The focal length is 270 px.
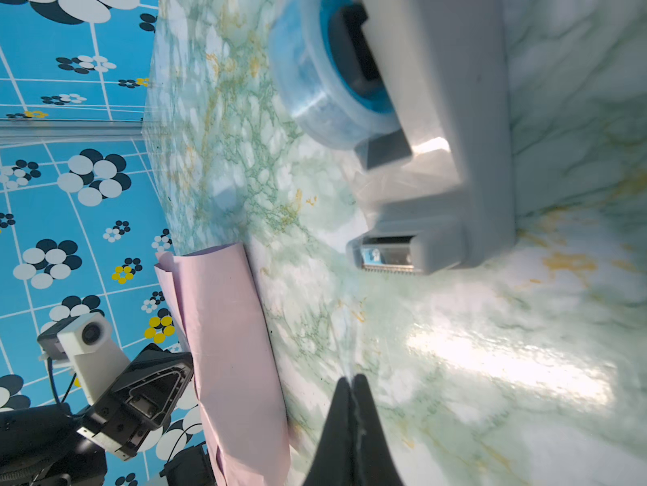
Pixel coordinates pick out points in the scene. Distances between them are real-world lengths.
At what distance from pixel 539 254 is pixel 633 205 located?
2.7cm

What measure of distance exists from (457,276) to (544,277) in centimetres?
3.2

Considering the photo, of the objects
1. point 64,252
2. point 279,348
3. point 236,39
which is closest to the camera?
point 236,39

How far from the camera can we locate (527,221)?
0.087 m

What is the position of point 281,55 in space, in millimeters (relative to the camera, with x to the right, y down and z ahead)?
(-11, -49, 76)

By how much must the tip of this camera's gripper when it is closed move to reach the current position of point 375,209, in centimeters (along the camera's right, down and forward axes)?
(1.3, -6.1, 1.2)

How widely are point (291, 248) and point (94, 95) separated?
2.318ft

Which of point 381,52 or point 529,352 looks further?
point 529,352

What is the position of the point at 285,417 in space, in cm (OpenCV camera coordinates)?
(-4.4, 20.3, 34.6)

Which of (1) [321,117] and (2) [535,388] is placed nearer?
(1) [321,117]

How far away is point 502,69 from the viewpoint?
0.079 metres

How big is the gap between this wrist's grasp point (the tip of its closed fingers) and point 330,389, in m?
0.159

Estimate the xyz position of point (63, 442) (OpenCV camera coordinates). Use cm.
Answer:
(-28.5, 20.5, 33.7)

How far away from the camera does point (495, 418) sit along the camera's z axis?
11.5 centimetres

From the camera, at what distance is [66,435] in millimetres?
339

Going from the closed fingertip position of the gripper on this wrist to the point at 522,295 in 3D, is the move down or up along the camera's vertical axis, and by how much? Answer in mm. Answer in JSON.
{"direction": "up", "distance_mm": 30}

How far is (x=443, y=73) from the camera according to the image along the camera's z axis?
0.217ft

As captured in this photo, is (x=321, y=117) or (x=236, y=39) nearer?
(x=321, y=117)

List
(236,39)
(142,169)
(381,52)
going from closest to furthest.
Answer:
(381,52) < (236,39) < (142,169)

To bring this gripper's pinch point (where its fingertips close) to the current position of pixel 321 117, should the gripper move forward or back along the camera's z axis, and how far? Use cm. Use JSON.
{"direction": "back", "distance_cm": 1.8}

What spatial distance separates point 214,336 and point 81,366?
5.74 inches

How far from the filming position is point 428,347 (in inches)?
5.39

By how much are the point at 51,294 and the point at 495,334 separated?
0.969m

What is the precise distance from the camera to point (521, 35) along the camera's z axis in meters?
0.076

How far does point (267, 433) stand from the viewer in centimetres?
32.1

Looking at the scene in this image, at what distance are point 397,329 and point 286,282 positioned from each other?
130 millimetres

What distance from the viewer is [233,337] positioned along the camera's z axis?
0.300 metres
